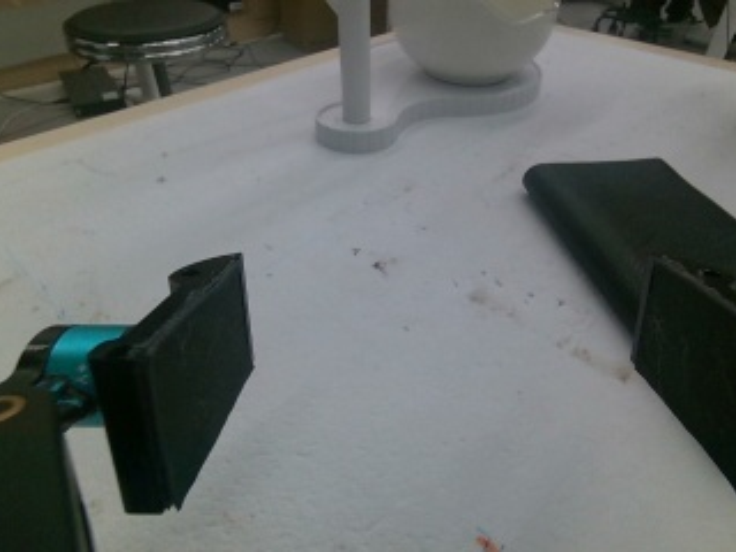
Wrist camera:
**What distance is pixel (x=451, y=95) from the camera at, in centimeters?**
38.8

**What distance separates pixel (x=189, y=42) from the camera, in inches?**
40.9

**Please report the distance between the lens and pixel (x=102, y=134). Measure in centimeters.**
36.4

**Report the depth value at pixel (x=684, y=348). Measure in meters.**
0.086

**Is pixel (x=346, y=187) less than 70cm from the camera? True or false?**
True.

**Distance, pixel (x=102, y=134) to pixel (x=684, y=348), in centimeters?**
38.7

